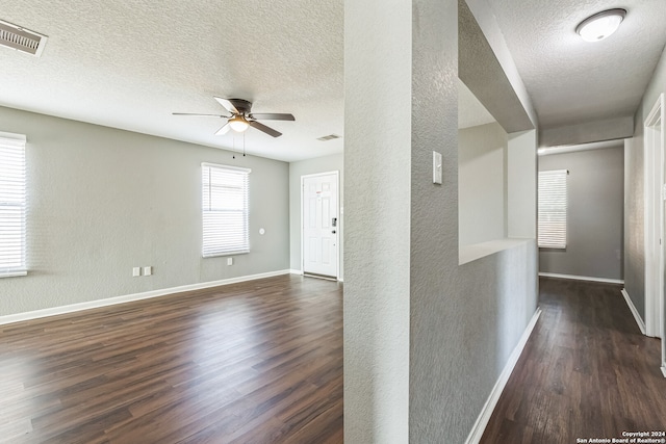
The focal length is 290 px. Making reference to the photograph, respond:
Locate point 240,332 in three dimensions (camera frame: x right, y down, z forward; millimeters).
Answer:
(-984, 1178, 3150)

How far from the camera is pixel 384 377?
40.1 inches

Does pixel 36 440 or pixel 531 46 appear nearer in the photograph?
pixel 36 440

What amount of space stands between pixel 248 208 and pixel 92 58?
12.3ft

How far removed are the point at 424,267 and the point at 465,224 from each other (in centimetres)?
358

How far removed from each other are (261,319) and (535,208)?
11.3 ft

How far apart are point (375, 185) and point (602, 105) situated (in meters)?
3.99

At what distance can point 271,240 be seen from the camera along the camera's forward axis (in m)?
6.45

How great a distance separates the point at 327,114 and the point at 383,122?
294cm

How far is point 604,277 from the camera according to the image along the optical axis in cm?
559

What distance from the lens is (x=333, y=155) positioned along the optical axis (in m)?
6.03

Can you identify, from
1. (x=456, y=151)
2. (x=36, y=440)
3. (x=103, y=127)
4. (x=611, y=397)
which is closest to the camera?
(x=456, y=151)

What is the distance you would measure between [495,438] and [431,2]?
6.95 feet

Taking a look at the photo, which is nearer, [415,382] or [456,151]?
[415,382]

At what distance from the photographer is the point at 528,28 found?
206 cm

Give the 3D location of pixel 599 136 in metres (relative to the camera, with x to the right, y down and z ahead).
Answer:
(3.59, -1.15, 3.97)

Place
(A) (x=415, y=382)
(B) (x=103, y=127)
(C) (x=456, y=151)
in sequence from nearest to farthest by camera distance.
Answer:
(A) (x=415, y=382) < (C) (x=456, y=151) < (B) (x=103, y=127)

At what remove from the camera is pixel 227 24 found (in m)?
2.04

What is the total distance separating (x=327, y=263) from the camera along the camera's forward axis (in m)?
6.13

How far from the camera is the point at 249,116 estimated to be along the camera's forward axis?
128 inches

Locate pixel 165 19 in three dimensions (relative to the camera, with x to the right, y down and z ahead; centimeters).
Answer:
(-113, -137, 199)

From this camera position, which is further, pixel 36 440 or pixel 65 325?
pixel 65 325

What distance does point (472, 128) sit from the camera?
14.0ft
